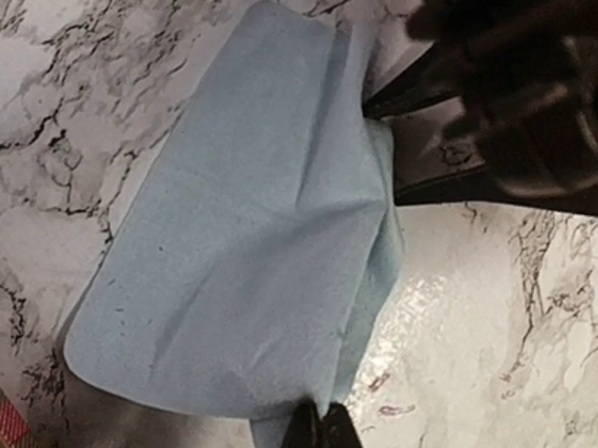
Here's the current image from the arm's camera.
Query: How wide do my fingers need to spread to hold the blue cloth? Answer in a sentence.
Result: Edge to edge, the blue cloth spans 3.2 in.
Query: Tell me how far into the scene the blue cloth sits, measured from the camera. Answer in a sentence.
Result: The distance between the lens and the blue cloth is 5.1 in.
